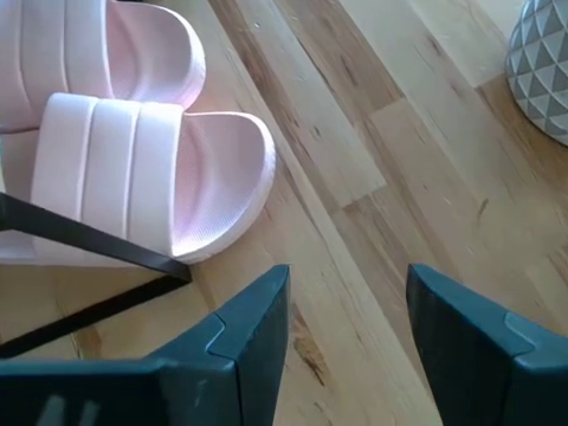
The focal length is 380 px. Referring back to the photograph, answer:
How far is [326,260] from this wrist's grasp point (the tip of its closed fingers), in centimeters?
13.5

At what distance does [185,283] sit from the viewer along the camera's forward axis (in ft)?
0.82

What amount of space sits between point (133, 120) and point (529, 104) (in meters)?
0.24

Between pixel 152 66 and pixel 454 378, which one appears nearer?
pixel 454 378

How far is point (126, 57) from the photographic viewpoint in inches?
10.25

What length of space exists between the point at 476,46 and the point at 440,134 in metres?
0.08

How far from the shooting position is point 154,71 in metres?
0.26

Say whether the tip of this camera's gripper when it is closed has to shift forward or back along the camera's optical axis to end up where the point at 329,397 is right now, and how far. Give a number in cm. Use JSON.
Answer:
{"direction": "forward", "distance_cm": 11.3}

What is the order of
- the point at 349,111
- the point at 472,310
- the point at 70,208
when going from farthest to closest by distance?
1. the point at 349,111
2. the point at 70,208
3. the point at 472,310

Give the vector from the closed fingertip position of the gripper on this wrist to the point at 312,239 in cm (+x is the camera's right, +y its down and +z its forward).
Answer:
(-0.1, -0.1, 14.0)

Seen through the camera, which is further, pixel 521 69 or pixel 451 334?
pixel 521 69

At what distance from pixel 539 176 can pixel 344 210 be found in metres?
0.13

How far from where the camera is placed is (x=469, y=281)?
8.90 inches

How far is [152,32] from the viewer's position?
0.26m

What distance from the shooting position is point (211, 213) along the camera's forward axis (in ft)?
0.75

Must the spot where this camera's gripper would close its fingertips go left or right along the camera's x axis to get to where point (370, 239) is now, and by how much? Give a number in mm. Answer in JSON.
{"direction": "right", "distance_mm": 36}

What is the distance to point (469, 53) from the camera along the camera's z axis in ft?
0.87

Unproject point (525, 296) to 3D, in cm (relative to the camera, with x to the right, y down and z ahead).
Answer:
(14.7, 5.1, 21.9)

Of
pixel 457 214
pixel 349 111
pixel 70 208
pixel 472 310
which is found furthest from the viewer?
pixel 349 111

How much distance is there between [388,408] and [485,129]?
189 millimetres

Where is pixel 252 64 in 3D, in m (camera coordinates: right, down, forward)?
(-0.023, -0.111, 0.289)

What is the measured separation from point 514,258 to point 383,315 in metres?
0.09

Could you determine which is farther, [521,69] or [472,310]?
[521,69]

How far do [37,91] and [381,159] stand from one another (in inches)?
8.52

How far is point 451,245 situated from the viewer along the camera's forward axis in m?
0.23

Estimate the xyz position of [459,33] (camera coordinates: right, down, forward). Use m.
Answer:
(0.129, -0.132, 0.270)

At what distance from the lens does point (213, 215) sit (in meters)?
0.23
